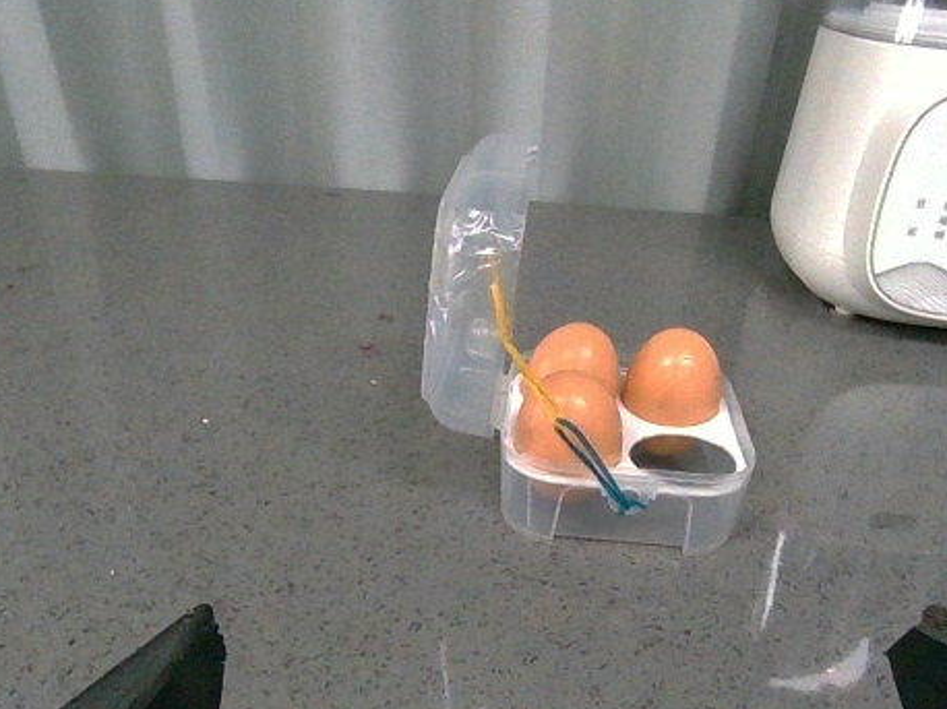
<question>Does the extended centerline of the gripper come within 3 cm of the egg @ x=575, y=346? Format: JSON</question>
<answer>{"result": false}</answer>
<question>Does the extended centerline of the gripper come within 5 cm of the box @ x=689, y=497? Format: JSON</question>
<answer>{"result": false}</answer>
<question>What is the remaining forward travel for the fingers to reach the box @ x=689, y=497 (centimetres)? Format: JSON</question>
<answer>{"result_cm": 19.0}</answer>
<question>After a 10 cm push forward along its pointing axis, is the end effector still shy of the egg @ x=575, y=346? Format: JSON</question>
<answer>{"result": true}</answer>
